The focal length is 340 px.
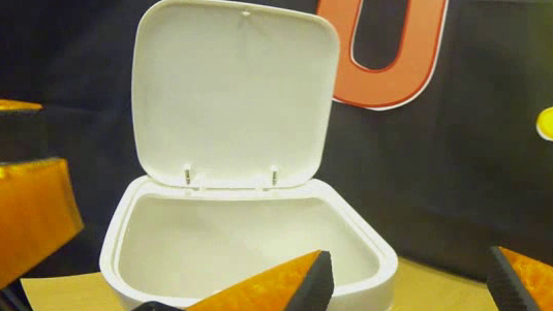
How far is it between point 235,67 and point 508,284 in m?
0.287

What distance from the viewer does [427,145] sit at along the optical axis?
476 millimetres

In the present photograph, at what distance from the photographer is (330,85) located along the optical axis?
32.8 centimetres

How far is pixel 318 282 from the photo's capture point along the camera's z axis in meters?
0.137

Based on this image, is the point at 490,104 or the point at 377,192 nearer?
the point at 490,104

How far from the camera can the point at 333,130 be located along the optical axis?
0.621 metres

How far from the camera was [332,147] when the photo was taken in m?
0.630

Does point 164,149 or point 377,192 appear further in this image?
point 377,192

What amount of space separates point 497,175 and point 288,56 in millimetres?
352

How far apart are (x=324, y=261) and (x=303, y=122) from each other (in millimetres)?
211

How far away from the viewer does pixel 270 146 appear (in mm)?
341

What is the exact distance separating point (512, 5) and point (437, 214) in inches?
15.71

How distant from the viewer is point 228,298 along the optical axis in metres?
0.120

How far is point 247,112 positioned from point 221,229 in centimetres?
14.4

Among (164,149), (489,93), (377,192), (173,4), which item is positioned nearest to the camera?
(173,4)

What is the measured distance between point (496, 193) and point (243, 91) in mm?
388

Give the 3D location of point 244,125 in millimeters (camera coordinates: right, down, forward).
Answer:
(-33, -32, 329)

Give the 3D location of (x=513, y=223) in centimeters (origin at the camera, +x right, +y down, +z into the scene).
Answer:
(33.8, 13.3, 39.3)

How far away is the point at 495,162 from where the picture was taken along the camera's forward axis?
39.8 cm

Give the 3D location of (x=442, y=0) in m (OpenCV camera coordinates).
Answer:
(0.245, -0.279, 0.415)

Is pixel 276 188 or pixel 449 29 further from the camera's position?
pixel 449 29

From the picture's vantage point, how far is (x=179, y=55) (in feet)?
0.955

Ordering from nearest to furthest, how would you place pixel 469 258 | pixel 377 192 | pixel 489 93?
1. pixel 489 93
2. pixel 469 258
3. pixel 377 192
